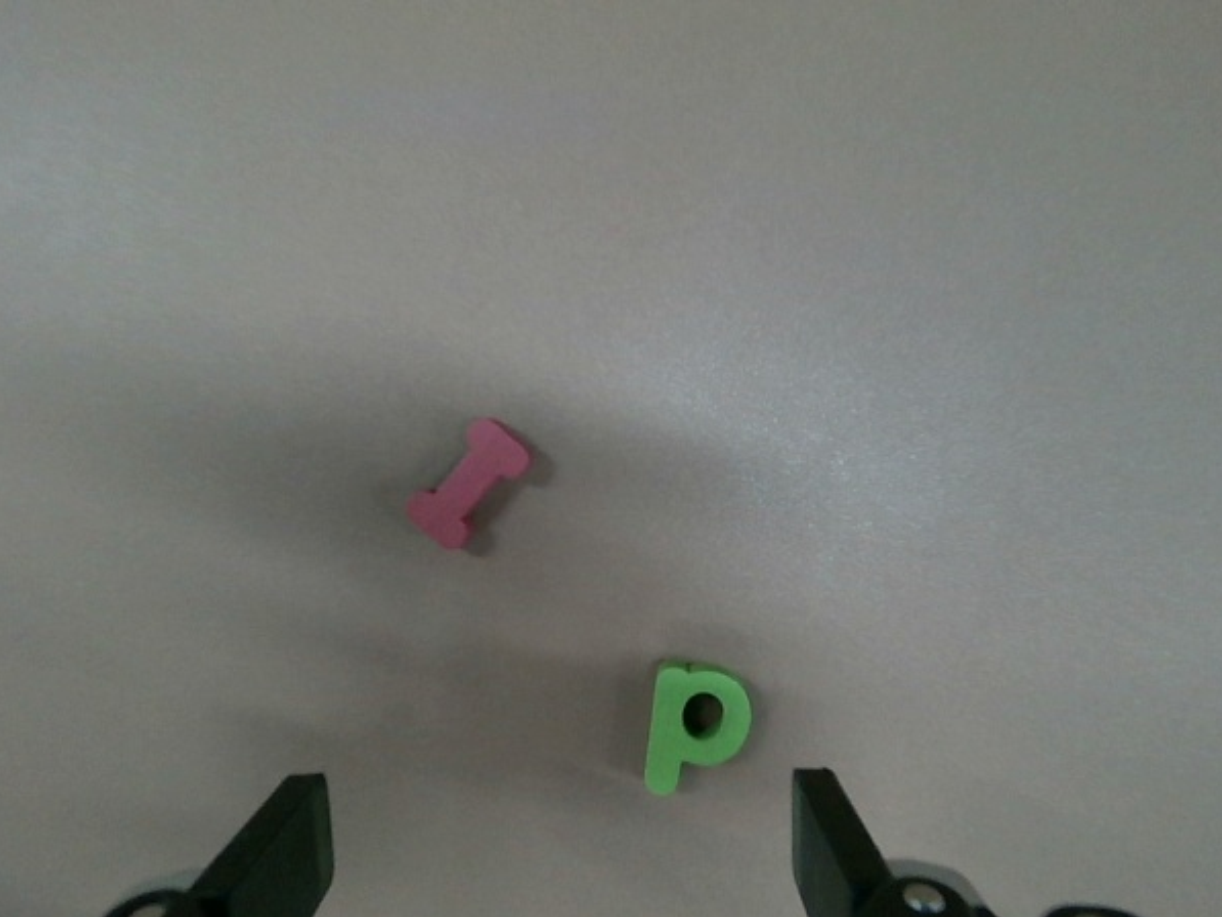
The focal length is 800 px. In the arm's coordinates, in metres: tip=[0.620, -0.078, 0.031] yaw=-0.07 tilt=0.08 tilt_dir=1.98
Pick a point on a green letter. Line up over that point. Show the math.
Green letter: at (680, 741)
Spot straight below the gripper: (576, 723)
Offset right in the image ≈ 0.026 m
Offset up in the image ≈ -0.002 m
Image right, in the arm's axes = (cos(yaw), sin(yaw)) = (cos(-0.07), sin(-0.07)) = (0.998, -0.070)
Image up, in the arm's axes = (-sin(yaw), cos(yaw)) = (0.070, 0.998)
Move = offset right × image right + offset up × image up = 0.026 × (0.998, -0.070) + (-0.002) × (0.070, 0.998) = (0.026, -0.004) m
Goal = tip + move = (0.620, -0.078) + (0.026, -0.004) = (0.646, -0.082) m
Distance to move = √(0.026² + (-0.004)²) = 0.026 m
Lined up to begin with (within 0.02 m)? 0.026 ≥ 0.02, so no
